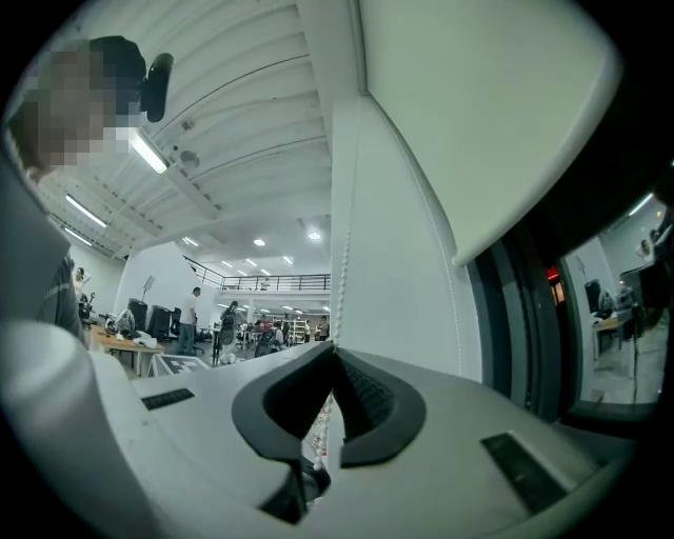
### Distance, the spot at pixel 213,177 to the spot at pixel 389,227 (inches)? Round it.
Roughly 84 inches

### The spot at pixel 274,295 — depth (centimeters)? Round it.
Roughly 375 centimeters

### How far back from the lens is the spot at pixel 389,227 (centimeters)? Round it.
Roughly 27 centimeters

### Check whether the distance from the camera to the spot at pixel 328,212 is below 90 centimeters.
No

